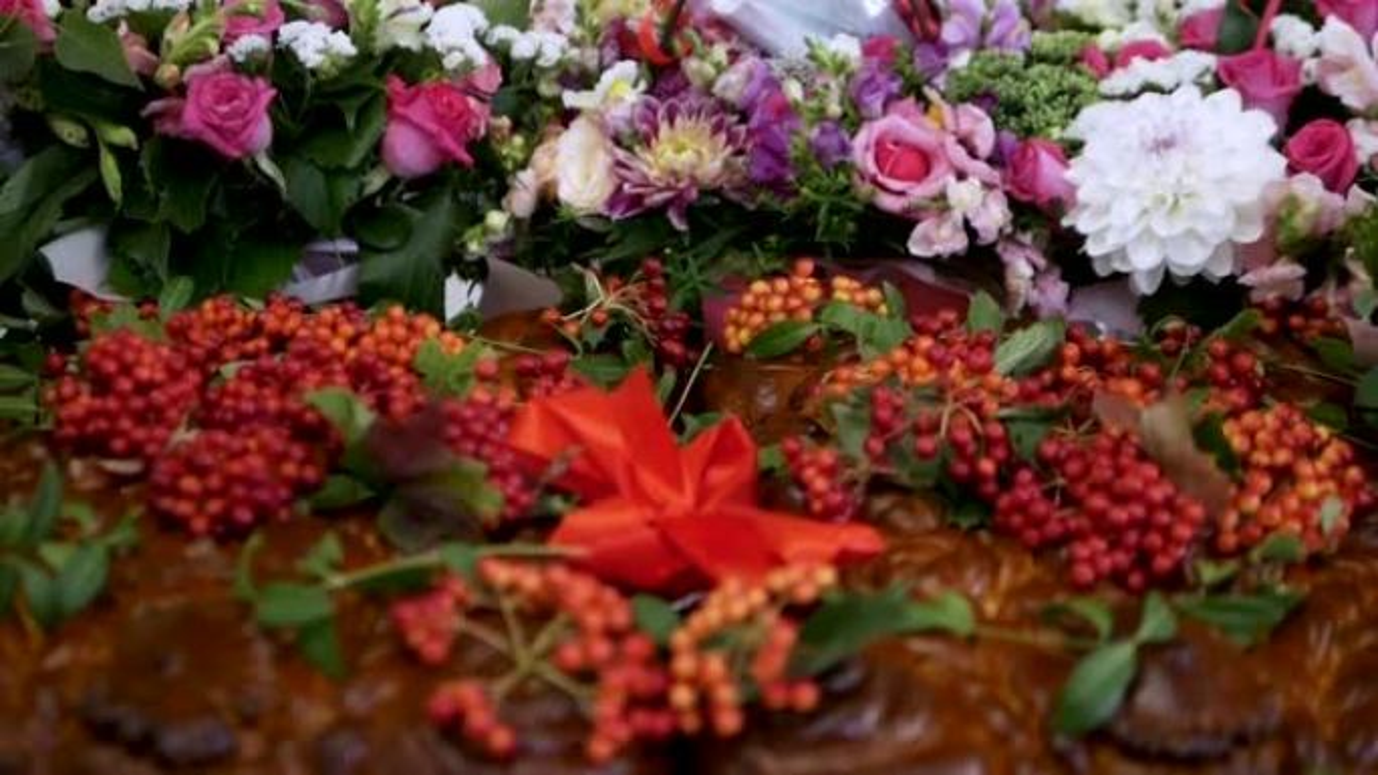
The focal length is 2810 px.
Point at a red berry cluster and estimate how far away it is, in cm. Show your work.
Position in the image: (559, 647)
Opposite edges: (393, 608), (665, 691)
Size in pixels = sqrt((665 - 393)**2 + (691 - 608)**2) = 284 px
True size ~ 10.3 cm
Distance = focal length * true size / size in pixels = 2810 * 10.3 / 284 = 101.9 cm
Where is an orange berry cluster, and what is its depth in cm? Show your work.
Position in the image: (744, 651)
Opposite edges: (679, 729), (812, 566)
Size in pixels = sqrt((812 - 679)**2 + (729 - 566)**2) = 210 px
True size ~ 7.6 cm
Distance = focal length * true size / size in pixels = 2810 * 7.6 / 210 = 101.7 cm
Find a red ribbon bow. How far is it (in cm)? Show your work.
Position in the image: (667, 494)
Opposite edges: (514, 425), (873, 554)
Size in pixels = sqrt((873 - 514)**2 + (554 - 425)**2) = 381 px
True size ~ 15.2 cm
Distance = focal length * true size / size in pixels = 2810 * 15.2 / 381 = 112.1 cm
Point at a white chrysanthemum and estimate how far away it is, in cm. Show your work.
Position in the image: (1171, 184)
Opposite edges: (1076, 228), (1274, 131)
Size in pixels = sqrt((1274 - 1076)**2 + (228 - 131)**2) = 220 px
True size ~ 10.4 cm
Distance = focal length * true size / size in pixels = 2810 * 10.4 / 220 = 132.8 cm
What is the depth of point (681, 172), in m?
1.38
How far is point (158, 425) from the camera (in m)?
1.14
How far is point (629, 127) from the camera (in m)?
1.40
